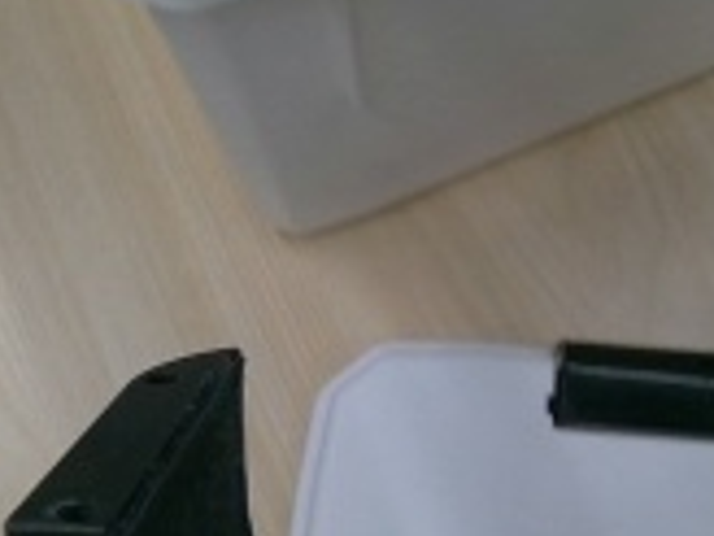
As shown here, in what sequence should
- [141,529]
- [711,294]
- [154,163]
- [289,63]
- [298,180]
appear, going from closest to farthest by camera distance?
[141,529]
[289,63]
[298,180]
[711,294]
[154,163]

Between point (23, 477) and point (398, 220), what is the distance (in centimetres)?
11.8

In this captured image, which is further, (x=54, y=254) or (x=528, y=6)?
(x=54, y=254)

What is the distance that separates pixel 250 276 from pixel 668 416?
0.378ft

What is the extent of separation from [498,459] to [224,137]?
91mm

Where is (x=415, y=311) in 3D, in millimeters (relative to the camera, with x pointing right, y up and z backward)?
(16, -12, -251)

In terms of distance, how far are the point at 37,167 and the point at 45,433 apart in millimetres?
77

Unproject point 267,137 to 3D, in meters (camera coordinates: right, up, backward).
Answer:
(-0.018, 0.026, -0.197)

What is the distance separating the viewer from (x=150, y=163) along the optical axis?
27.4 centimetres

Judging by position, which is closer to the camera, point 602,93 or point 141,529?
point 141,529

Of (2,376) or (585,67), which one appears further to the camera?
(2,376)

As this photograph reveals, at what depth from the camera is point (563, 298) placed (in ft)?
0.818

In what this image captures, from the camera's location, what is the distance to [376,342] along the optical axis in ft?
0.816

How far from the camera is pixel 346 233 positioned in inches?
10.29

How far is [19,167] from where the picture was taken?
0.277 m

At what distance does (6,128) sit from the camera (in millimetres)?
282

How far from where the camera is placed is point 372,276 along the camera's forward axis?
25.6cm

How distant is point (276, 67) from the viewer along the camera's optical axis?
174mm

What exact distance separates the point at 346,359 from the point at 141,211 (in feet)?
0.235

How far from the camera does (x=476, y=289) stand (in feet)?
0.827

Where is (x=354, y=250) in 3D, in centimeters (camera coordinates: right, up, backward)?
(0.0, 0.4, -25.9)

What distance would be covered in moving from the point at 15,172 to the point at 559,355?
0.529ft

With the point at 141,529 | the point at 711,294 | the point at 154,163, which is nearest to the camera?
the point at 141,529
